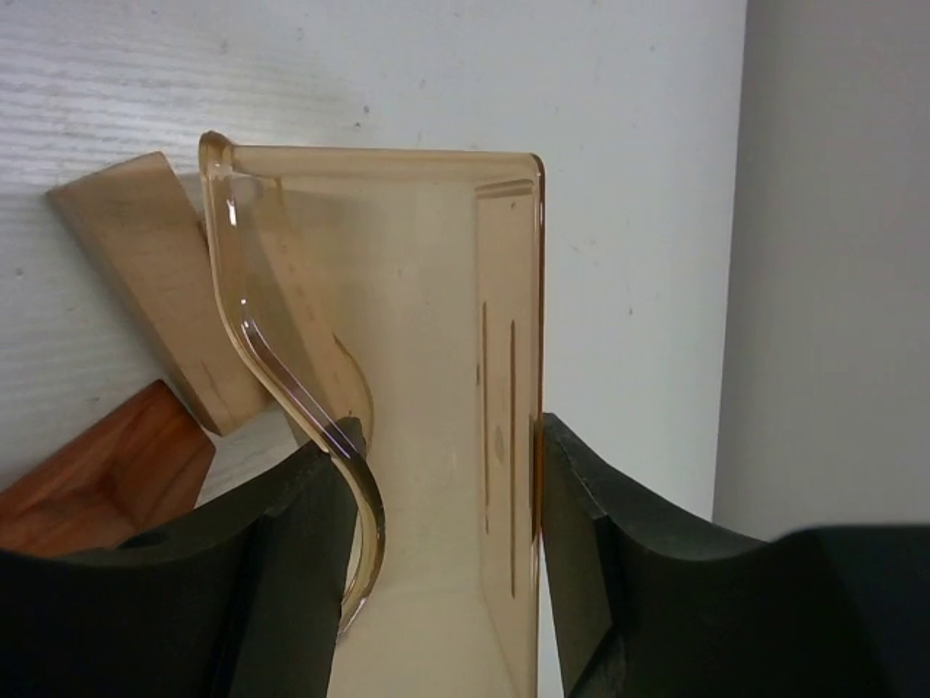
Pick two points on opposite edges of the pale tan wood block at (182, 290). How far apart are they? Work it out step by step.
Physical size ~ 7.4 cm
Endpoints: (101, 170), (262, 408)
Size in the image = sqrt((262 - 101)**2 + (408 - 170)**2) = 287 px
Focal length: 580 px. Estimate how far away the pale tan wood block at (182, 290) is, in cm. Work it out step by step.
Distance = focal length * physical size / size in the image = 580 * 7.4 / 287 = 15.0 cm
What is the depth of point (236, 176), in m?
0.149
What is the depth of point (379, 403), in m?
0.175
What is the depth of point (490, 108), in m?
0.243
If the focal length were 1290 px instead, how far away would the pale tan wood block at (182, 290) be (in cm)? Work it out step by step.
Distance = focal length * physical size / size in the image = 1290 * 7.4 / 287 = 33.3 cm
